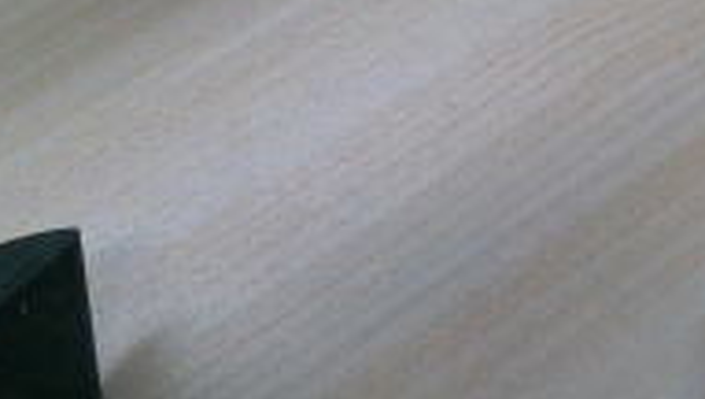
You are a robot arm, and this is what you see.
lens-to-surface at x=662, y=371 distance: 101 mm.
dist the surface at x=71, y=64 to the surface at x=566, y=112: 75 mm.
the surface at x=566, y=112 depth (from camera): 119 mm.
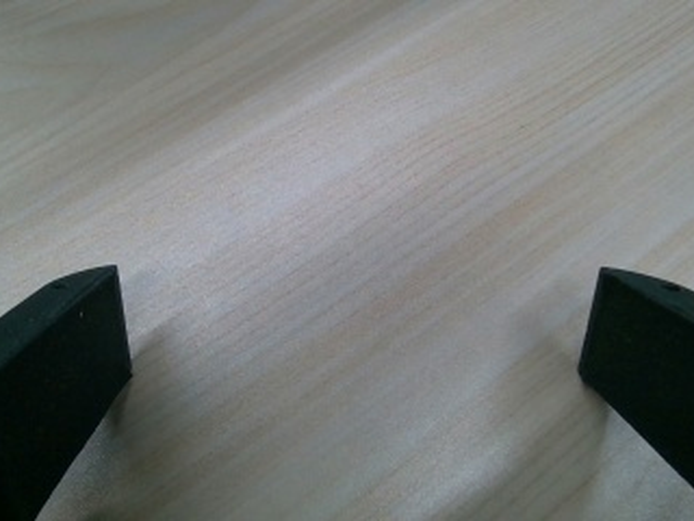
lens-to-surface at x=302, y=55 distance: 136 mm.
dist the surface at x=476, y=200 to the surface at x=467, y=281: 22 mm.
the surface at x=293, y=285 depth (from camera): 106 mm.
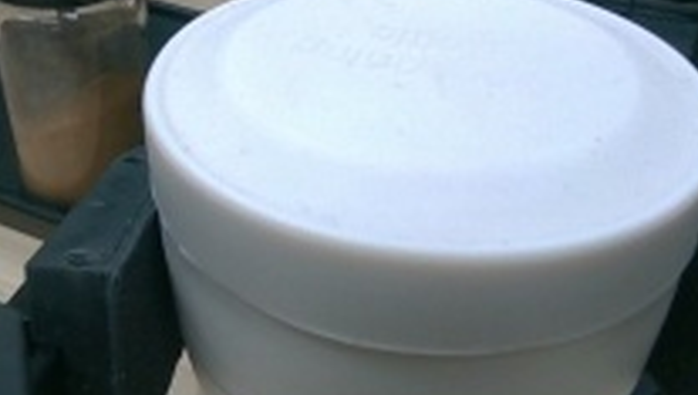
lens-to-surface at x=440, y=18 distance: 82 mm.
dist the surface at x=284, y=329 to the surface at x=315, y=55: 29 mm.
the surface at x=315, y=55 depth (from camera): 76 mm.
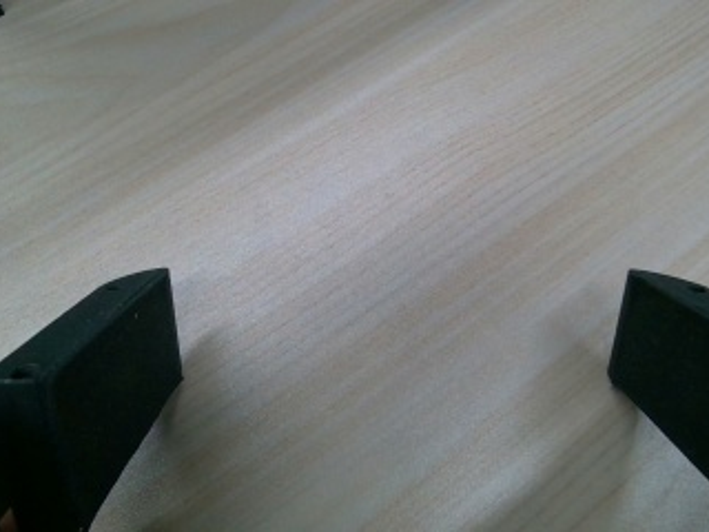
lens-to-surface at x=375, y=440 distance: 95 mm.
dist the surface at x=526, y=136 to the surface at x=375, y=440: 88 mm.
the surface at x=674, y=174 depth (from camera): 124 mm.
